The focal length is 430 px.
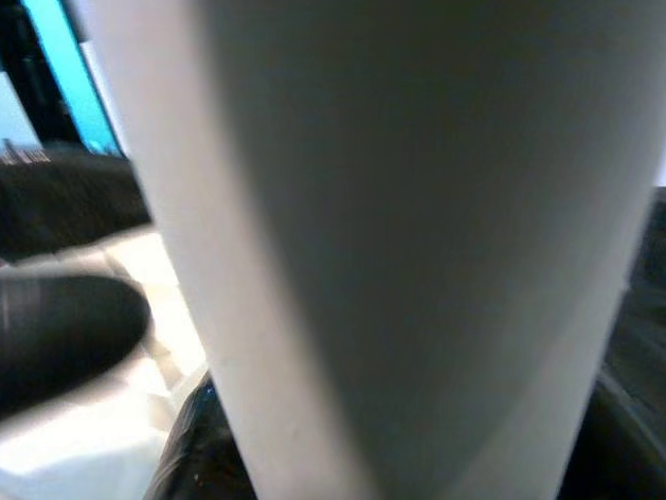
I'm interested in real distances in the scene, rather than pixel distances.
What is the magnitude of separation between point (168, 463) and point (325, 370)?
0.100ft

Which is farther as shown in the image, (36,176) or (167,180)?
(36,176)

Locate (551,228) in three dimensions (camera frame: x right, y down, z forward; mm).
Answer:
(23, -2, 45)

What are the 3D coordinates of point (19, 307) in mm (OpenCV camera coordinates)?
(-47, 9, 64)

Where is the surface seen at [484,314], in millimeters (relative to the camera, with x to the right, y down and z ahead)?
(17, 7, 47)

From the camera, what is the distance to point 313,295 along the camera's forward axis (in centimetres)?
4.6

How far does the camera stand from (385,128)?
0.125 ft

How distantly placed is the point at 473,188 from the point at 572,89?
0.041 feet

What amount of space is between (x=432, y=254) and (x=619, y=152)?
0.021 m

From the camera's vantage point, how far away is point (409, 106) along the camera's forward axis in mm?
37

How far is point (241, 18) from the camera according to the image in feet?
0.117

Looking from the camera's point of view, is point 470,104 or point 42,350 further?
point 42,350

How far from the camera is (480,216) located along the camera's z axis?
43mm

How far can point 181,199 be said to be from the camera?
49 mm

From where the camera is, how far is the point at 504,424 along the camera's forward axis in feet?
0.183

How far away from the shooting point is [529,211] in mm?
44

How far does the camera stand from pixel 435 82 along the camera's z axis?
36mm

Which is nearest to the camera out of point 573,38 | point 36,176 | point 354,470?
point 573,38

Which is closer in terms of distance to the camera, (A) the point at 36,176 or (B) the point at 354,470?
(B) the point at 354,470

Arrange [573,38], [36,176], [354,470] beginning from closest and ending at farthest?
[573,38], [354,470], [36,176]

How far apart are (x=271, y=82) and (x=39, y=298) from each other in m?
0.054

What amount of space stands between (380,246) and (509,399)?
0.092 feet
